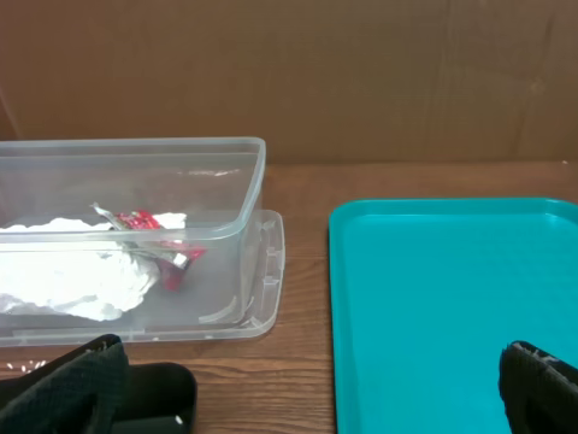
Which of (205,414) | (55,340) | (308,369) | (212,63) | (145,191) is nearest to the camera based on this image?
(205,414)

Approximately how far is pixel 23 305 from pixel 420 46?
1.731 feet

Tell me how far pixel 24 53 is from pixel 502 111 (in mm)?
685

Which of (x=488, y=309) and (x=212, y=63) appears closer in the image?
(x=488, y=309)

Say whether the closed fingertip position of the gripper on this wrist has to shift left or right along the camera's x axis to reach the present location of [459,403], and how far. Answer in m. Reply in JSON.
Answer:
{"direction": "right", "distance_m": 0.109}

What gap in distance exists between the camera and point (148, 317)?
33.0 cm

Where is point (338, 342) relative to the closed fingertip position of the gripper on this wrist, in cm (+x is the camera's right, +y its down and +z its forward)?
(3.2, 5.9, 19.4)

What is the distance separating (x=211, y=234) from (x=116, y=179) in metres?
0.225

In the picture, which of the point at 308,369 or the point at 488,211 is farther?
the point at 488,211

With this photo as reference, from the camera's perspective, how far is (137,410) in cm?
25.6

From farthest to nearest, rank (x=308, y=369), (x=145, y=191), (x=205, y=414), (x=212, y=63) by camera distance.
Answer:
(x=212, y=63)
(x=145, y=191)
(x=308, y=369)
(x=205, y=414)

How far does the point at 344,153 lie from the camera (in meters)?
0.603

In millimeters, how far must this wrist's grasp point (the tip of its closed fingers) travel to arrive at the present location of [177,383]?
183

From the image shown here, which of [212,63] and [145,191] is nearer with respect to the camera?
[145,191]

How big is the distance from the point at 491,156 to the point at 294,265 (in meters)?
0.400

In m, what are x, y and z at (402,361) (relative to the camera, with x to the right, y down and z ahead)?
(0.085, 0.107, 0.285)

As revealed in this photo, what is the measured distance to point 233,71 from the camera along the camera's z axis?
0.552 m

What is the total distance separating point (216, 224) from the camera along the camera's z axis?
46.3cm

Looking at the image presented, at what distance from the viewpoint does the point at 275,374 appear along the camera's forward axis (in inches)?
11.27

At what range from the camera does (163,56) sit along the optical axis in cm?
55.0

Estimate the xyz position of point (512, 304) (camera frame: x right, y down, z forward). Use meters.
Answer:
(0.196, 0.077, 0.328)

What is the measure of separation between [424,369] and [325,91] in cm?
40.4

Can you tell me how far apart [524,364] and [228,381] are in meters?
0.239

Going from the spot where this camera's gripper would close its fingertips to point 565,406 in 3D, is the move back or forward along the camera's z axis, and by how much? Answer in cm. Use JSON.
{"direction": "back", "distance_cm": 2.6}

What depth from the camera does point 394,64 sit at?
0.532m

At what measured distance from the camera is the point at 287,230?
45.1 centimetres

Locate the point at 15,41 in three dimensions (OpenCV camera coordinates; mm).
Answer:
(-372, -239, 556)
